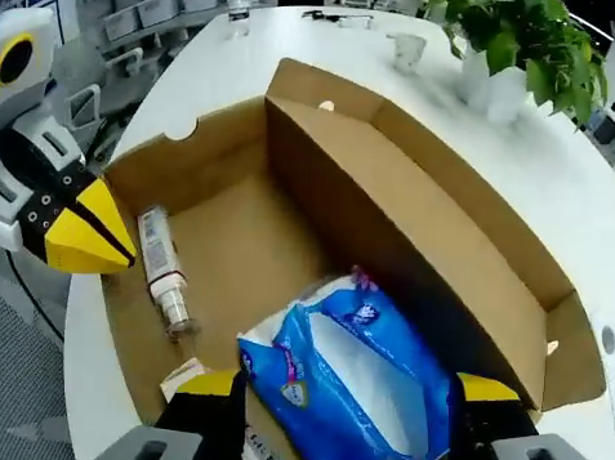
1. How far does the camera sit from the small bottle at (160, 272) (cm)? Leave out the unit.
18.2
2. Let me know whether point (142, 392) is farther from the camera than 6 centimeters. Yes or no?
Yes
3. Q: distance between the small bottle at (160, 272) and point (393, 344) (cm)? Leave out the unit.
16.6
